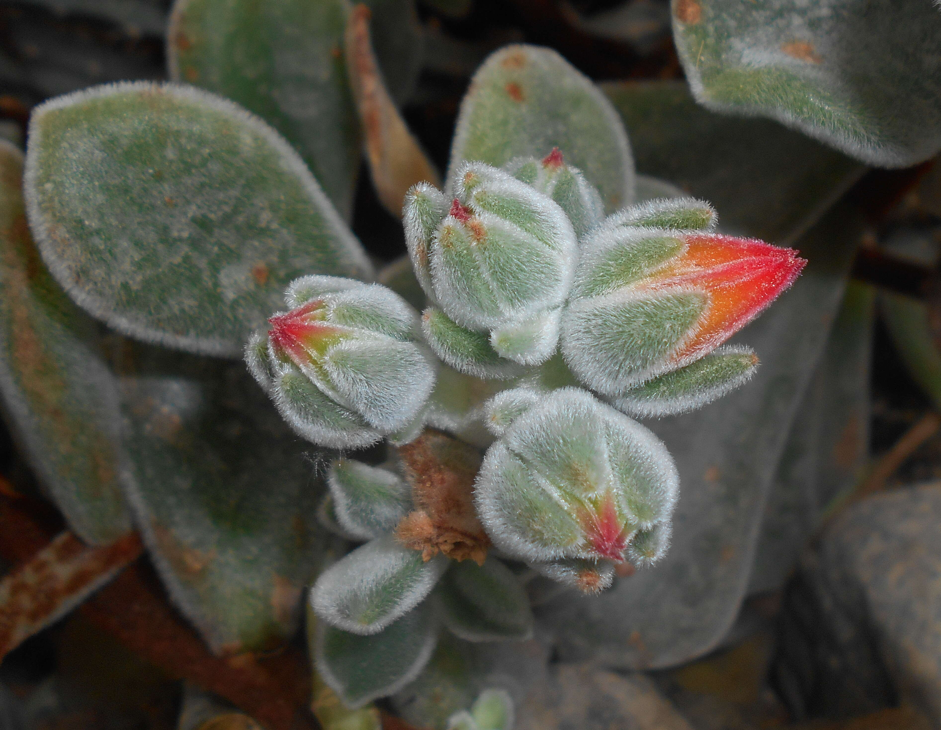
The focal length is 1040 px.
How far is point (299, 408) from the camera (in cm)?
7.1
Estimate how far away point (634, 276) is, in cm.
6.8
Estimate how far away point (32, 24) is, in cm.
13.1
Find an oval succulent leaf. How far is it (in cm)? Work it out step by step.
Location: (175, 212)
Endpoints: (28, 153), (370, 274)
Span in pixels = sqrt((370 - 28)^2 + (274 - 153)^2) = 363 px
Physical span ≈ 3.1 cm
Depth = focal length * physical span / span in pixels = 1040 * 3.1 / 363 = 8.9 cm
